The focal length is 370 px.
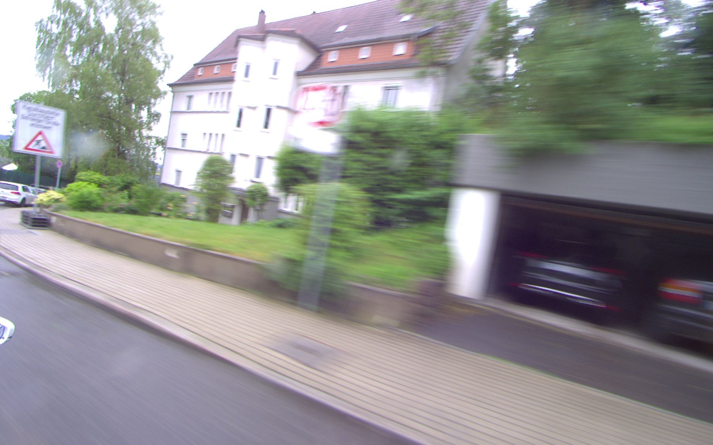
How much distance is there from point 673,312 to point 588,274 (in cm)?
122

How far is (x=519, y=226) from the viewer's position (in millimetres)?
8970

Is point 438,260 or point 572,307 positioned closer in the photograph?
point 438,260

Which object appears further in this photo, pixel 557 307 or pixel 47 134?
pixel 47 134

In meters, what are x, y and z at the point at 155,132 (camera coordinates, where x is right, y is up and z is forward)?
(-18.65, 8.87, 33.67)

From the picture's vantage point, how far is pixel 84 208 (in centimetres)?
1383

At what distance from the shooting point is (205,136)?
28059 millimetres

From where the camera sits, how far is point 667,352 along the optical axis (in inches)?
214

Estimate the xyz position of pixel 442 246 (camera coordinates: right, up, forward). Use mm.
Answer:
(1482, -234, 6406)

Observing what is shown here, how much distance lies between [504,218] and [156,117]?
35.1 m

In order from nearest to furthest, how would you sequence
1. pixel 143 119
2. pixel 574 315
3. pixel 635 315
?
pixel 574 315 < pixel 635 315 < pixel 143 119

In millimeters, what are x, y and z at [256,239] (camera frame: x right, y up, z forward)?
(-2259, -155, 8104)

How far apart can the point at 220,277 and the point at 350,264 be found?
252cm

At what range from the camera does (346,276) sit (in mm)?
5590

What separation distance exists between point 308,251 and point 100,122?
3175 centimetres

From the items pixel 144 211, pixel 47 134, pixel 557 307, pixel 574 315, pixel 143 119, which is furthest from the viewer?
pixel 143 119

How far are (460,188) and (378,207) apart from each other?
194cm

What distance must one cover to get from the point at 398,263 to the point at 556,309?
3788 mm

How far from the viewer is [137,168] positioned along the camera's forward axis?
30.5 m

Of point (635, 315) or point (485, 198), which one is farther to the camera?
point (635, 315)

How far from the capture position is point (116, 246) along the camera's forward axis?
8794 mm

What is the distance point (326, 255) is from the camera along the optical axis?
21.0ft

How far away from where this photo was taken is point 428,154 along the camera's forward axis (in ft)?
28.5
